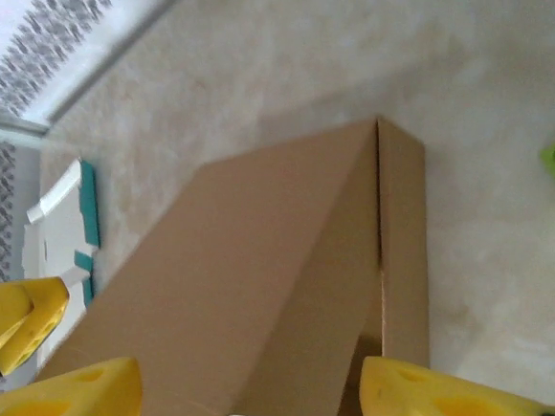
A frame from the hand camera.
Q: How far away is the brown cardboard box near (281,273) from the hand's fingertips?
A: About 5.8 centimetres.
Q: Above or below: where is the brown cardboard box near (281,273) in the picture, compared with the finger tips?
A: Above.
